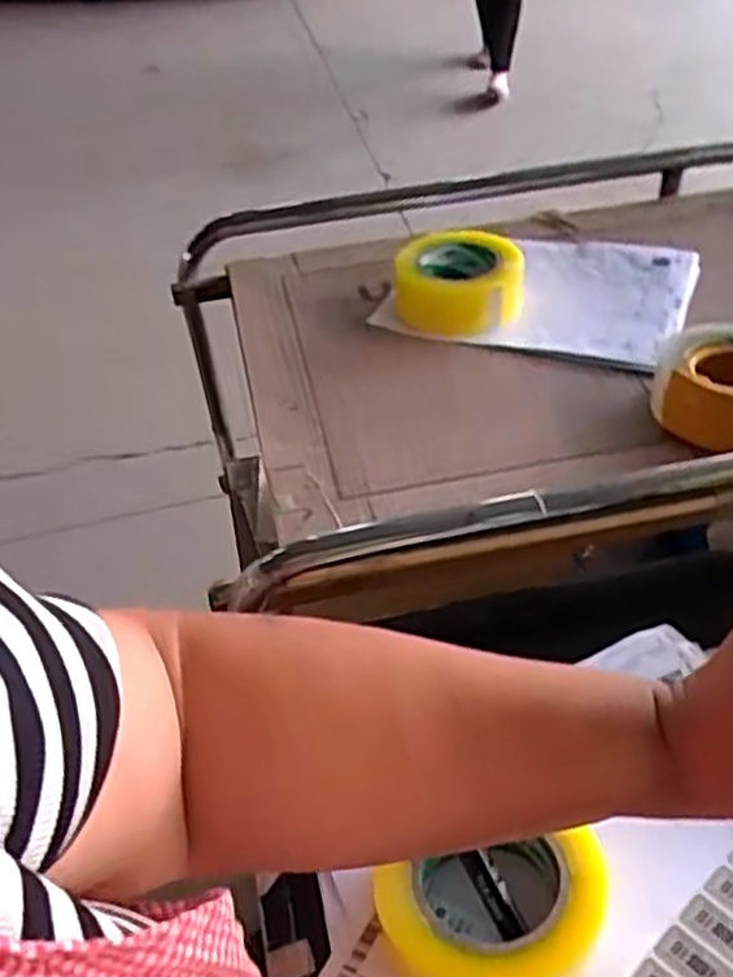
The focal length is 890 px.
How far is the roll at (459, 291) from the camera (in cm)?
89.6
